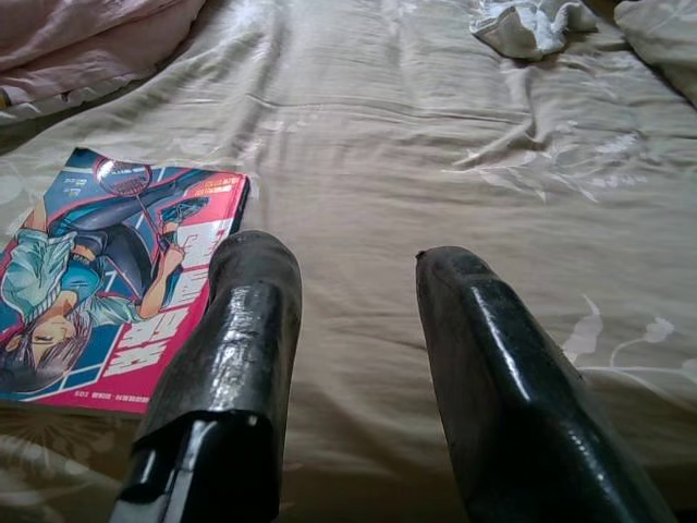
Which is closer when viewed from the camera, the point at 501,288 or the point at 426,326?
the point at 501,288

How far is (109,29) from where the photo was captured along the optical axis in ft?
1.44

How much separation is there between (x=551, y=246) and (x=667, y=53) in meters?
0.42

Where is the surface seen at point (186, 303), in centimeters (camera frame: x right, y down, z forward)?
(-11.0, 3.3, 30.2)

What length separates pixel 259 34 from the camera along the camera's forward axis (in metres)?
0.55

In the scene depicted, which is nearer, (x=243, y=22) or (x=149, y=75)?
(x=149, y=75)

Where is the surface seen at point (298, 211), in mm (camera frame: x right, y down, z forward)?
(-40, -38, 381)

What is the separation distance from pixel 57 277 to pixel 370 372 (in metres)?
0.23

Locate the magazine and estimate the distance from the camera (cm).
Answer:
[121, 283], 30.7 cm

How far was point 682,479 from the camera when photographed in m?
0.32

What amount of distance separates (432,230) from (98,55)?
0.37 metres

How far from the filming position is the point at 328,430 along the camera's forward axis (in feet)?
0.91

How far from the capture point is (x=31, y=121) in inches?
15.92

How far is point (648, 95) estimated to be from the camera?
0.58 m

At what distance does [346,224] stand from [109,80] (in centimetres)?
28.9

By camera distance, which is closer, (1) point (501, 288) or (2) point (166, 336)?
(1) point (501, 288)

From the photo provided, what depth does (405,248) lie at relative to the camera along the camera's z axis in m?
0.37

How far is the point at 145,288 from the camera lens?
1.009 feet

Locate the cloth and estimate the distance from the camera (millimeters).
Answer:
(528,23), 614 millimeters
